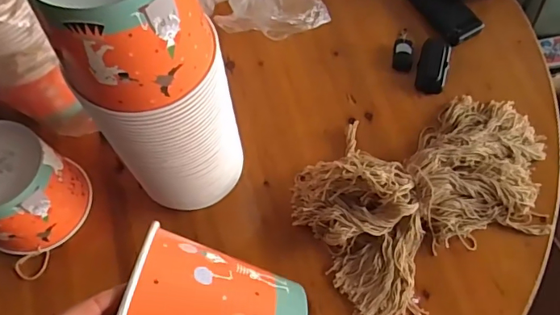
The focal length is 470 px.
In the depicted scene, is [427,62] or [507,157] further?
[427,62]

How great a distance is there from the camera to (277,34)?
87.4cm

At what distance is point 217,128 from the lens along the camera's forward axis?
2.081 ft

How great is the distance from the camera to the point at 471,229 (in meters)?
0.702

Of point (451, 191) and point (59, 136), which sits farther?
point (59, 136)

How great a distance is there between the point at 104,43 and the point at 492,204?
0.574 metres

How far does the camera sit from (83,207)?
740 mm

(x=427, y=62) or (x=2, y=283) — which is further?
(x=427, y=62)

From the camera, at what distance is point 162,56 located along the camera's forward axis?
1.449ft

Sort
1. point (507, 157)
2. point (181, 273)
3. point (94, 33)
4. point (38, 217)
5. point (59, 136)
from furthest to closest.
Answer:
point (59, 136) > point (507, 157) > point (38, 217) > point (94, 33) > point (181, 273)

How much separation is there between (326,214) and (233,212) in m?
0.148

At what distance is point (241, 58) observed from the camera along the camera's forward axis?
86.7 cm

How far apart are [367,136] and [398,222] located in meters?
0.163

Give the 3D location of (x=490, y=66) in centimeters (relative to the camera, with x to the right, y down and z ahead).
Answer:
(38.2, -16.5, 83.9)

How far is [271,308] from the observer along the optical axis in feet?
1.167

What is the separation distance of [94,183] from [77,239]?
3.50 inches

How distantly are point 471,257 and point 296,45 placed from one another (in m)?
0.471

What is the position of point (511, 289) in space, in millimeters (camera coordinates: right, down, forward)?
(341, 194, 669)

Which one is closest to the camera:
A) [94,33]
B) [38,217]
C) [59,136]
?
[94,33]

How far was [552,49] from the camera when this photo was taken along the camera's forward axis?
1.674 meters

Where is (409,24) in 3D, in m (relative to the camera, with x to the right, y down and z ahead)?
(0.241, -0.246, 0.870)

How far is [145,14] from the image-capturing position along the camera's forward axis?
401 mm

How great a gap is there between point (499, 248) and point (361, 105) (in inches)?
12.66
